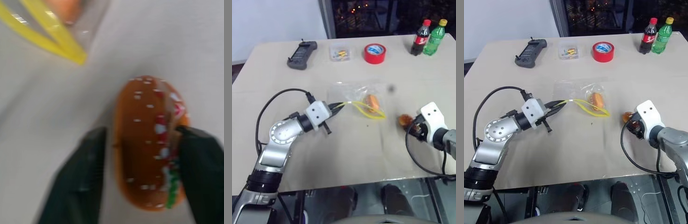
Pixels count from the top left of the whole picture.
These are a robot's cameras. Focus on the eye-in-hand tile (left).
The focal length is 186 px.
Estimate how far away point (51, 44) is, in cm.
14.0
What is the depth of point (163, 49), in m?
0.159
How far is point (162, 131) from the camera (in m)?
0.089
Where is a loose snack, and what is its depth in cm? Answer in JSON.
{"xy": [148, 140], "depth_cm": 9.0}
